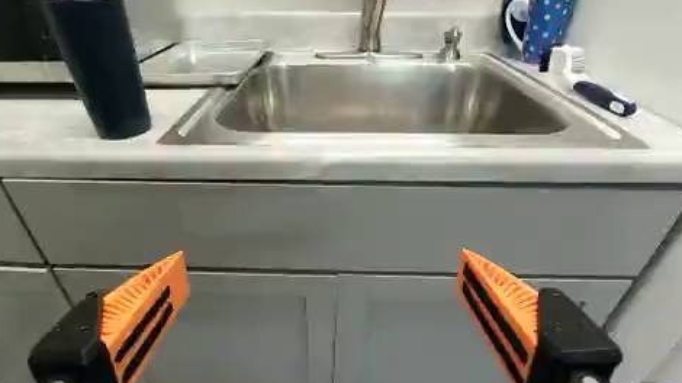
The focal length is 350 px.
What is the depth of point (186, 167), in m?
0.43
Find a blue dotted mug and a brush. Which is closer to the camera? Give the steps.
Blue dotted mug: pixel (547, 22), depth ≈ 71.3 cm
Brush: pixel (602, 97), depth ≈ 53.5 cm
Compare the depths: 53.5 < 71.3
Closer: brush
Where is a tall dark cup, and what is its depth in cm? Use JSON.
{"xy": [102, 66], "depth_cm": 41.9}
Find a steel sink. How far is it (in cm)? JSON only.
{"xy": [393, 100], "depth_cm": 83.6}
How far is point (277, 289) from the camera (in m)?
0.54
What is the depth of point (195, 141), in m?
0.45
